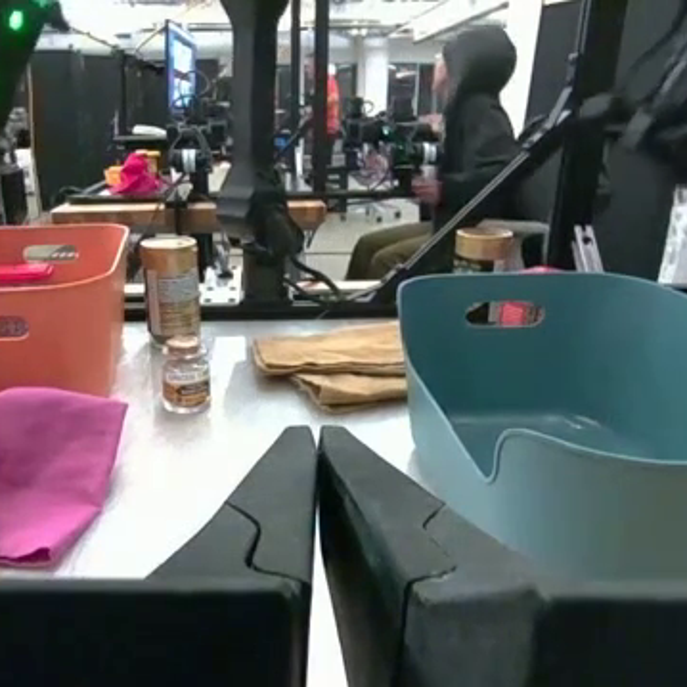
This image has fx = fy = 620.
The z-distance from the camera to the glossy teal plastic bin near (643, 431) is 43.5cm.
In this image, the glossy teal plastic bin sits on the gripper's right.
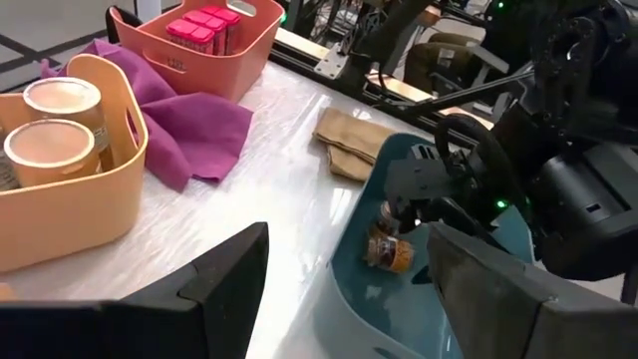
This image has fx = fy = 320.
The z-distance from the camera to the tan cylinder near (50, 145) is 25.9cm.
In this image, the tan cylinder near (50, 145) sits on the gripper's left.
